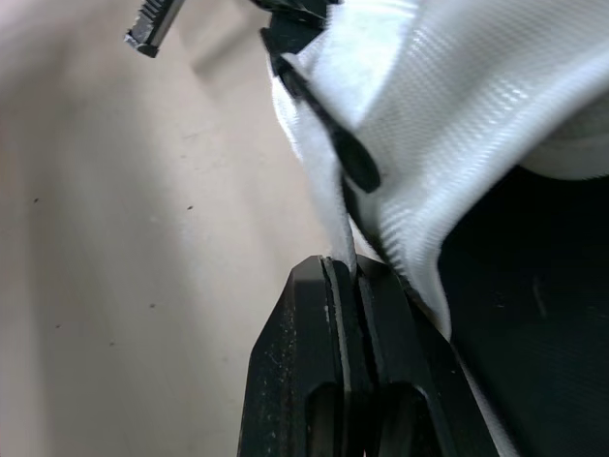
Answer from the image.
distance from camera to the point at (x=118, y=111) - 8 inches
depth at the point at (x=259, y=170) - 6 inches
3D dist the point at (x=118, y=111) to the point at (x=120, y=251) - 3 inches
the point at (x=18, y=278) range from camera - 7 inches
the point at (x=120, y=251) camera range - 7 inches
the point at (x=429, y=272) depth (from camera) - 3 inches
